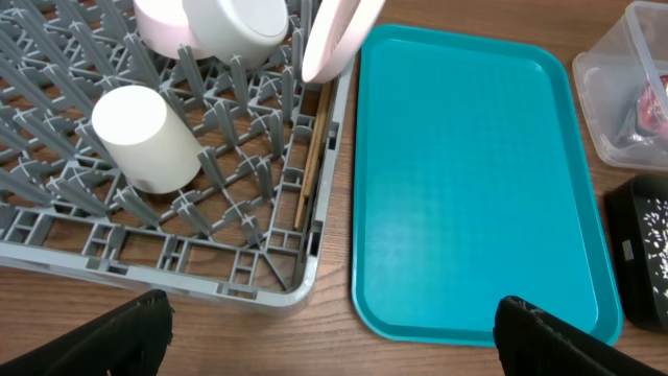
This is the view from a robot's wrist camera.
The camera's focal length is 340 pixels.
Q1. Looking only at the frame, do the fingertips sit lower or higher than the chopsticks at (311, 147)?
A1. lower

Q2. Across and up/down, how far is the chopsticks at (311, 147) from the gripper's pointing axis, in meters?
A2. 0.026m left; 0.054m down

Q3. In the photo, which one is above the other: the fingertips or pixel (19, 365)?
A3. the fingertips

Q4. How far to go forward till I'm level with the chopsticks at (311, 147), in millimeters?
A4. 292mm

